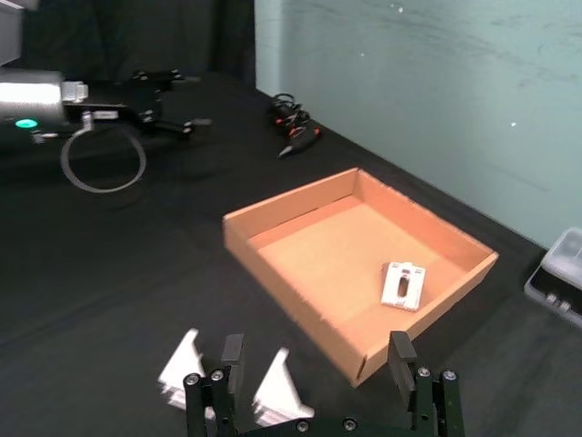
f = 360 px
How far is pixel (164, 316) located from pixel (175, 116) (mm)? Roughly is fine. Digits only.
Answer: 439
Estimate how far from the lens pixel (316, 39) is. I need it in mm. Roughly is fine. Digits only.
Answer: 991
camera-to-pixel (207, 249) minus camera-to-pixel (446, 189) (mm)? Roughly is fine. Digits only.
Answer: -433
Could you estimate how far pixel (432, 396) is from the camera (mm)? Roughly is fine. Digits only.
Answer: 126
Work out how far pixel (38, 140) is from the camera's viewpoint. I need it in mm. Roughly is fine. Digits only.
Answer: 407
